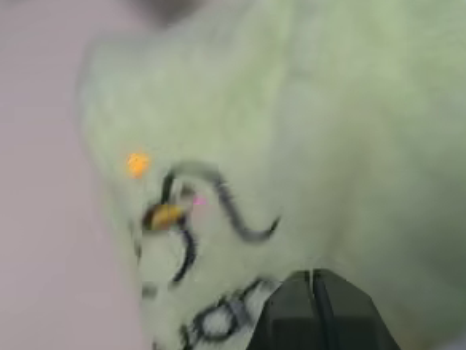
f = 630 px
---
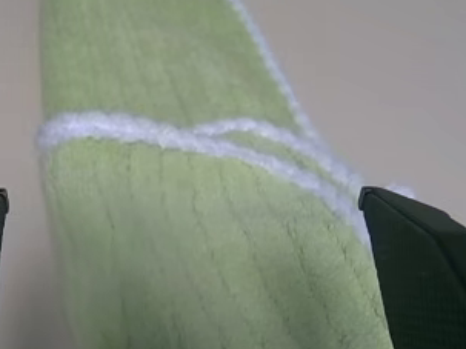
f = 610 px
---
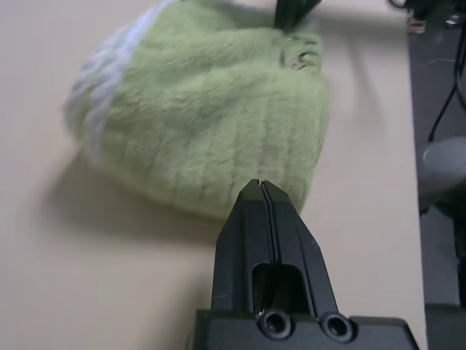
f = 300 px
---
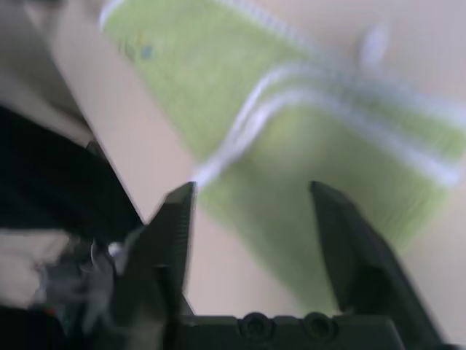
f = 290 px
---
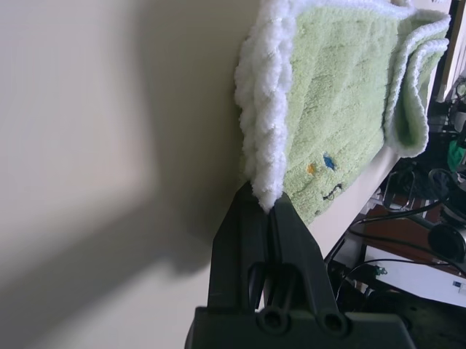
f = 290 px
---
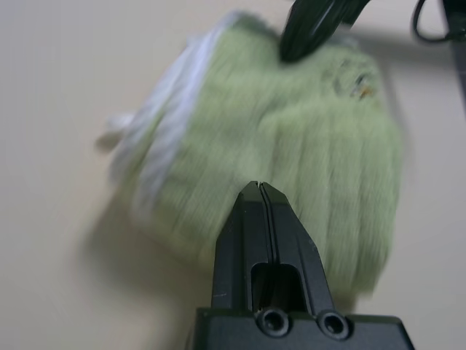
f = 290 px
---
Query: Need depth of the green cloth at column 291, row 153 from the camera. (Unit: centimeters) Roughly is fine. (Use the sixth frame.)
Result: That's 19cm.
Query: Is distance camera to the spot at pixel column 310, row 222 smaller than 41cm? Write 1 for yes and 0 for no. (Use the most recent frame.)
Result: 1
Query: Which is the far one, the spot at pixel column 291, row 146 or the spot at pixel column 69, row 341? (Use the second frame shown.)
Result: That would be the spot at pixel column 291, row 146.
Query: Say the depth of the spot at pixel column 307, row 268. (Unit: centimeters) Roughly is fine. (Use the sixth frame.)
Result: 11cm, roughly.
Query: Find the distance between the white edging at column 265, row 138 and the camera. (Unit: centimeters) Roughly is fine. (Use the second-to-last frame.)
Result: It's about 10cm away.
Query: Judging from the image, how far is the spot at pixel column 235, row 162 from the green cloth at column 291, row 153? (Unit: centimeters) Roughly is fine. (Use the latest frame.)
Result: 4cm
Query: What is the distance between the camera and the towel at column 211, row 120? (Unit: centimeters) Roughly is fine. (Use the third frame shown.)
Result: About 14cm.
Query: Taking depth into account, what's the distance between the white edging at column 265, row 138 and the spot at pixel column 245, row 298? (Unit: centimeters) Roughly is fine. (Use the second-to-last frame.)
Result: approx 5cm
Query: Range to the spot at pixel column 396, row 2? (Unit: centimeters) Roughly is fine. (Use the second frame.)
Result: Looks like 37cm.
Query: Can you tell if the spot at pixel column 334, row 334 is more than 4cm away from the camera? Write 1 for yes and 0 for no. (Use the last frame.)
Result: 1
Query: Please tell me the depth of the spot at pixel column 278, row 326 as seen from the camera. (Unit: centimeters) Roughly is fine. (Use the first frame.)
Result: About 10cm from the camera.
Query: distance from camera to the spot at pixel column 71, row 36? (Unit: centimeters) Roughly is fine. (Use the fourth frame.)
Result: Around 41cm.
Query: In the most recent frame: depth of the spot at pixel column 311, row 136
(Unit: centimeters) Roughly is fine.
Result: Its depth is about 19cm.
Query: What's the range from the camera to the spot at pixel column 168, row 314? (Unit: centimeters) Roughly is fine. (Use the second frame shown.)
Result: That's 20cm.
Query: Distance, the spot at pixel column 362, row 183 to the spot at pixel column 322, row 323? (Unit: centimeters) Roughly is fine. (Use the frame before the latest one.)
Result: Looks like 26cm.
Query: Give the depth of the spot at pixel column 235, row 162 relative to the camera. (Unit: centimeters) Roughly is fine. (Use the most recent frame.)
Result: 18cm.
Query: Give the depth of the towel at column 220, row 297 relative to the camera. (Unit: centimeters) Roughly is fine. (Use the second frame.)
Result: It's about 21cm away.
